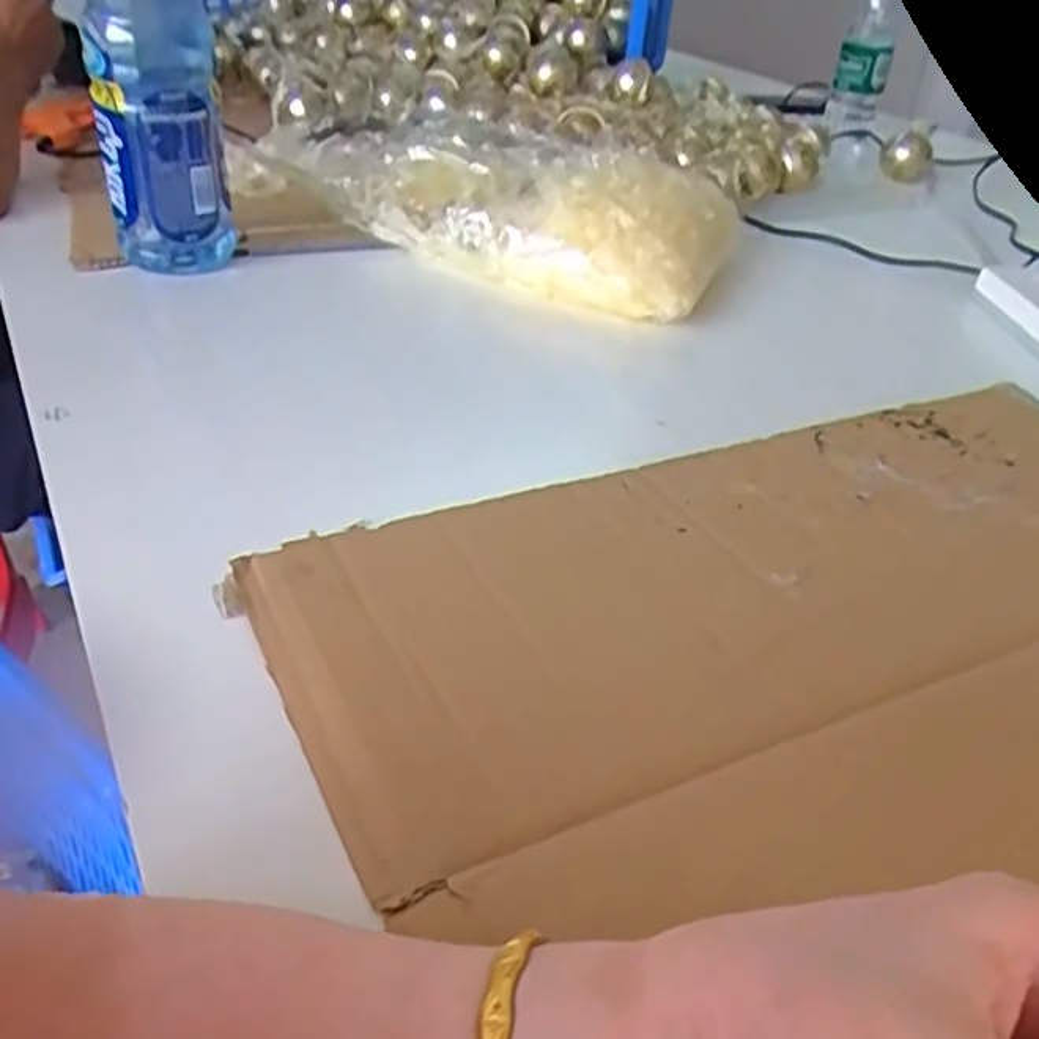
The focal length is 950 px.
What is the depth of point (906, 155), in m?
1.027
